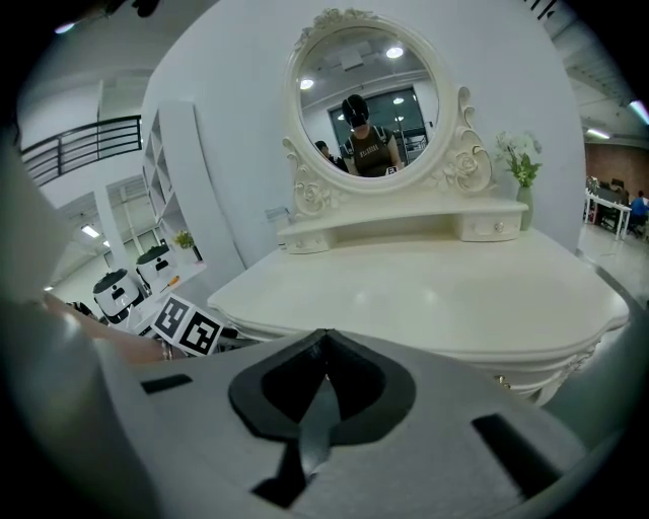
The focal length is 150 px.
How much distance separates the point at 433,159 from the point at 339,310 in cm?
45.7

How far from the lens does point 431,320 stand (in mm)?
168

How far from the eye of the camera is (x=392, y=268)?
30.7 centimetres

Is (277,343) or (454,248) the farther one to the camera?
(454,248)

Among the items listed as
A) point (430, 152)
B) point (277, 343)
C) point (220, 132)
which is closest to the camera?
point (277, 343)

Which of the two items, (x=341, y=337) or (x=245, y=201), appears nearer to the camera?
(x=341, y=337)

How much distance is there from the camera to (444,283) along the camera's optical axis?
21.9 centimetres

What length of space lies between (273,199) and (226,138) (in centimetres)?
46.1

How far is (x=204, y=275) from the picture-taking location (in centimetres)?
76.1

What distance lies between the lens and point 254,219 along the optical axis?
77.6 cm

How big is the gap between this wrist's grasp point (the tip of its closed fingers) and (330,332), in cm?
1.3

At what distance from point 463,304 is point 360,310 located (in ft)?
0.507

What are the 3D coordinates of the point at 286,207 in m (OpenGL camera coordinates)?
(-0.179, 0.206, -0.642)

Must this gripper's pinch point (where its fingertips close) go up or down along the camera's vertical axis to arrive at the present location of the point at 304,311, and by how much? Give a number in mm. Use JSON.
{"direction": "down", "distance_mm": 48}

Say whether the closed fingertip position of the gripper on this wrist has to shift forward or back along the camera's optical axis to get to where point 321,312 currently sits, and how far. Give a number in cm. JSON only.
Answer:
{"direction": "forward", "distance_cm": 13.7}

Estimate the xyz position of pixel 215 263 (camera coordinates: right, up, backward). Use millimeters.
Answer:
(-700, -55, -830)

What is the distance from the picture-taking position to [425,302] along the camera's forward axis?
0.199m

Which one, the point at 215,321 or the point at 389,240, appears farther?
the point at 389,240

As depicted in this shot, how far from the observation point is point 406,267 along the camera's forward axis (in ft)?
0.971

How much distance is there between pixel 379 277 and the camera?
29.3cm

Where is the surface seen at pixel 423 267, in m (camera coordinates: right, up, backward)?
(0.194, -0.026, -0.278)

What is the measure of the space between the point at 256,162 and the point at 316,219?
416 mm

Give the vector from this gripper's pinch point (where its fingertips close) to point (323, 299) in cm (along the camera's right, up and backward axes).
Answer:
(0.1, -3.1, -16.9)

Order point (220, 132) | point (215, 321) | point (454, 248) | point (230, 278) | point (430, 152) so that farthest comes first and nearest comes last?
point (230, 278)
point (220, 132)
point (430, 152)
point (454, 248)
point (215, 321)

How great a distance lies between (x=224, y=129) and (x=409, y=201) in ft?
3.128

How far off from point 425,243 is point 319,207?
0.368m

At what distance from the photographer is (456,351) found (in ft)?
0.397
